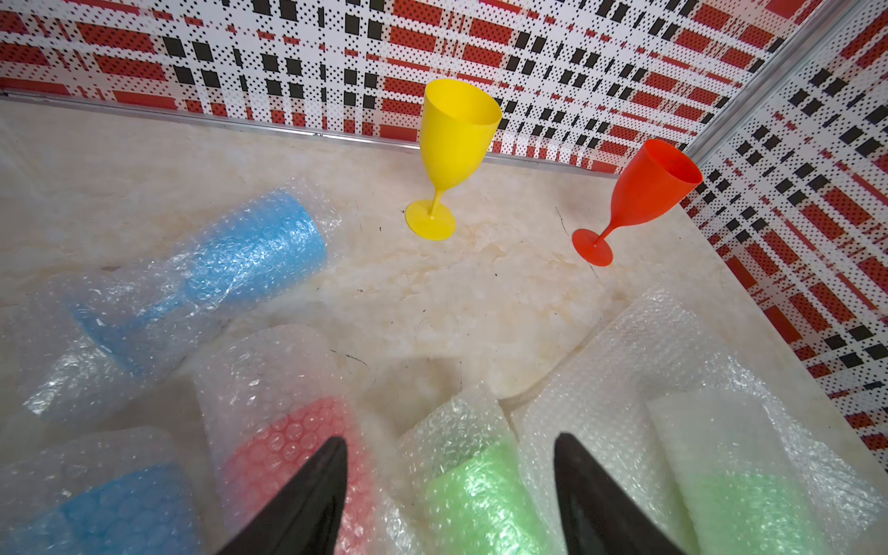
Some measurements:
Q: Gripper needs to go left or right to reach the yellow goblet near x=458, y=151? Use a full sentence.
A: For alignment with the yellow goblet near x=458, y=151, the direction of travel is right.
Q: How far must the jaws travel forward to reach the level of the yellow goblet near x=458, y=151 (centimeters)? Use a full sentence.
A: For the fingertips to be even with the yellow goblet near x=458, y=151, the arm must advance 29 cm.
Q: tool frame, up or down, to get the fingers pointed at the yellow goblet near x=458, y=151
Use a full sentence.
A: In the gripper's frame, pointing straight at the yellow goblet near x=458, y=151 requires the gripper to move up.
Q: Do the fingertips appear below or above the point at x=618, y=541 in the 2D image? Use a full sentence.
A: The fingertips appear above the point at x=618, y=541 in the 2D image.
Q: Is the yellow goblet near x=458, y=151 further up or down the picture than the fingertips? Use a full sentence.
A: In the picture, the yellow goblet near x=458, y=151 appears further up.
